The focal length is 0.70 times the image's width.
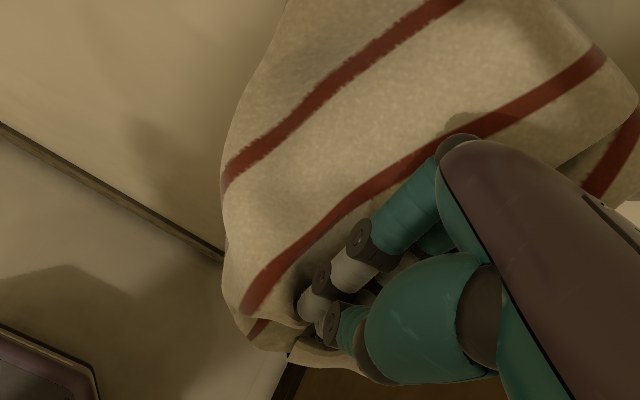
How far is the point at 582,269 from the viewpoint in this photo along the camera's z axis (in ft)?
0.263

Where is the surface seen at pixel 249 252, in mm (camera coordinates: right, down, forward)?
(-29, 22, 189)

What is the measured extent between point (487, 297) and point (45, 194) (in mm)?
1178

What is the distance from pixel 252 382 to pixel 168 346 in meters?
0.237

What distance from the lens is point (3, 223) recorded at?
1.012 metres

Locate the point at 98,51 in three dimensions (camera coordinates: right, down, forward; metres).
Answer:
(-0.237, -0.159, 0.487)

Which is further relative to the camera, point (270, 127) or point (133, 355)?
point (133, 355)

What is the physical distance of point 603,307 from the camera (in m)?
0.074

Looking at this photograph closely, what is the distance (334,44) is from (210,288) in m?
1.090

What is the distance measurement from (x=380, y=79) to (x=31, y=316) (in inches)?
43.20

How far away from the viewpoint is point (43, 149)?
0.984 m

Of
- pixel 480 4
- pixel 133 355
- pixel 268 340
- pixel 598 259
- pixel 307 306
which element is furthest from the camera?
pixel 133 355

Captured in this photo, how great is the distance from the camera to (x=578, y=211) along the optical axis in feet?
0.311

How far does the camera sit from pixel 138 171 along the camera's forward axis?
82.6 centimetres

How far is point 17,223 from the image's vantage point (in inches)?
40.30

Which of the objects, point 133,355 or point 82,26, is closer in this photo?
point 82,26

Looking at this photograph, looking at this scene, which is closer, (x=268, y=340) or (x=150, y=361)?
(x=268, y=340)

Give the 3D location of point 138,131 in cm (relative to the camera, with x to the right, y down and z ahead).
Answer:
(-25.8, -9.7, 64.6)

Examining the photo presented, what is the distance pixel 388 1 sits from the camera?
0.154 meters

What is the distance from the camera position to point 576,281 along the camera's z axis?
0.259ft

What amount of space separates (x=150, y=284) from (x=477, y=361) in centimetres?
113.1

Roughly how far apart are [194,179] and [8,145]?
615mm

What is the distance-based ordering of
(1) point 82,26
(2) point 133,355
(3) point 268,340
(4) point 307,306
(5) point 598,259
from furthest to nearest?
(2) point 133,355 → (1) point 82,26 → (3) point 268,340 → (4) point 307,306 → (5) point 598,259
